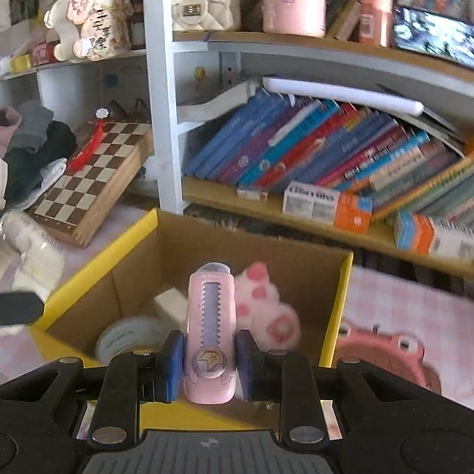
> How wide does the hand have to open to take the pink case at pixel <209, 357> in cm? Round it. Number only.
2
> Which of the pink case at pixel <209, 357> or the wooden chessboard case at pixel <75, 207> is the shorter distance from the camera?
pink case
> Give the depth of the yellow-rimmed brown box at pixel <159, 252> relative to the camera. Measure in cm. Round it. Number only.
43
